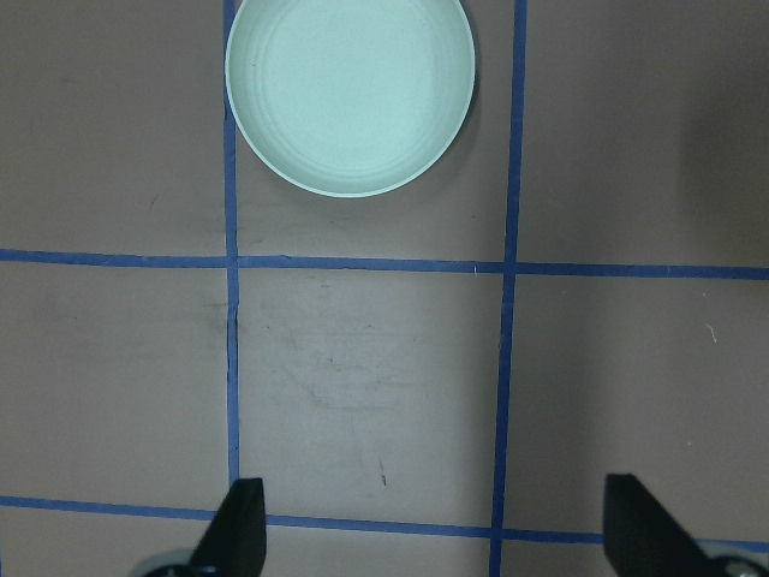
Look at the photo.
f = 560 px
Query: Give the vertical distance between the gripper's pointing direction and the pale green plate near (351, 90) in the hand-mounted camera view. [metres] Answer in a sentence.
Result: The up/down move of the end effector in its own frame that lines it up with the pale green plate near (351, 90) is 0.191 m up.
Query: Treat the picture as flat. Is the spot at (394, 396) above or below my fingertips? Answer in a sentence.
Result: In the picture, the spot at (394, 396) is above the fingertips.
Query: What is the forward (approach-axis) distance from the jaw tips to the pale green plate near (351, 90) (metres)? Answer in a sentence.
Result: The axial distance from the jaws to the pale green plate near (351, 90) is 0.324 m.
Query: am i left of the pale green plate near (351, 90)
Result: No
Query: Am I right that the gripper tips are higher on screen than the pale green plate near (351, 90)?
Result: No.
